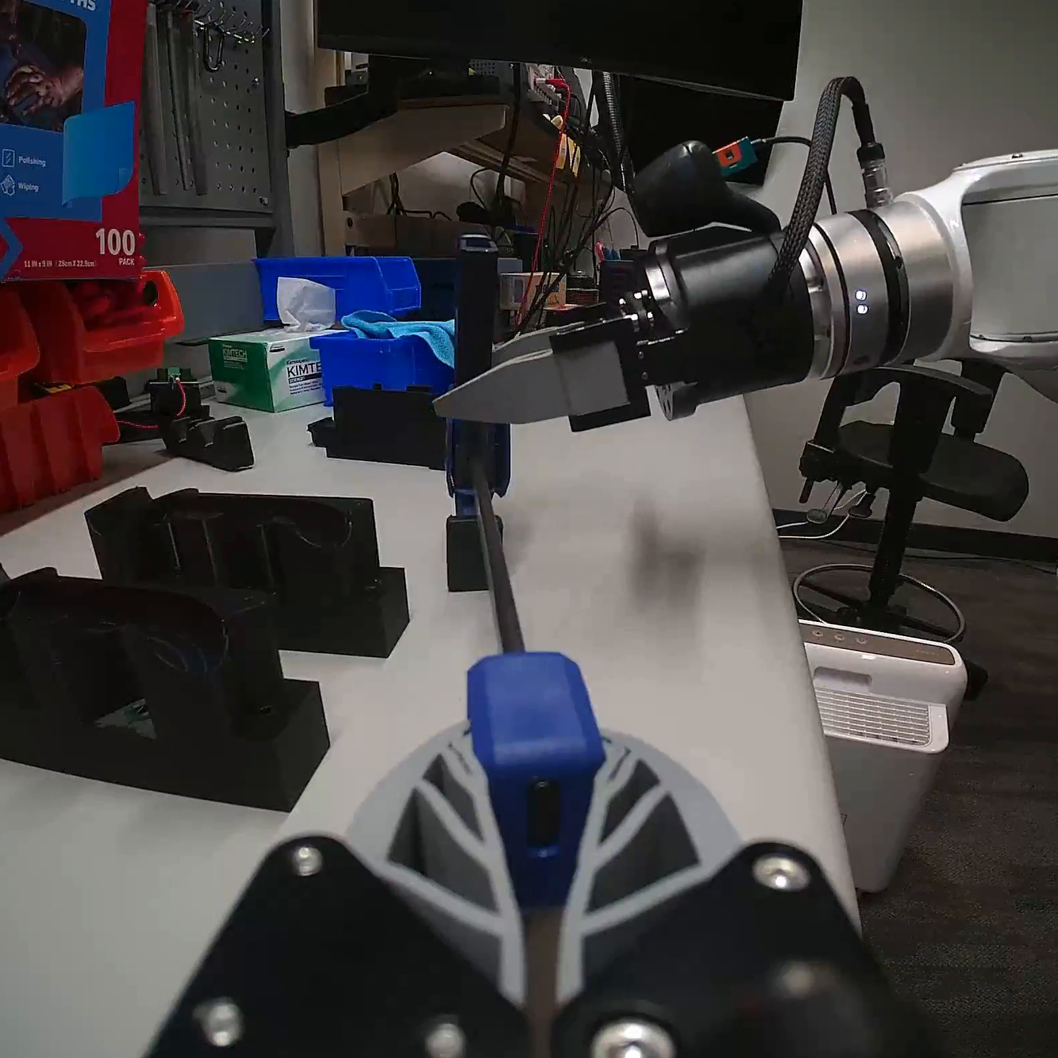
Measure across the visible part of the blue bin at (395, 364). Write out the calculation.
True size ≈ 12.7 cm
Edges: (321, 367), (438, 358)
Size in the image = √((438 - 321)² + (367 - 358)²) = 117 px
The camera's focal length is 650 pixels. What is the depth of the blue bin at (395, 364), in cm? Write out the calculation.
Distance = focal length × true size / size in the image = 650 × 12.7 / 117 = 70.6 cm
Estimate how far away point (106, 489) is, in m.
0.462
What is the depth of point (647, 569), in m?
0.349
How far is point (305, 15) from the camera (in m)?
0.977
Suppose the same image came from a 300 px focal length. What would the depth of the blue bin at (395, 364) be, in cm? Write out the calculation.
Distance = focal length × true size / size in the image = 300 × 12.7 / 117 = 32.6 cm
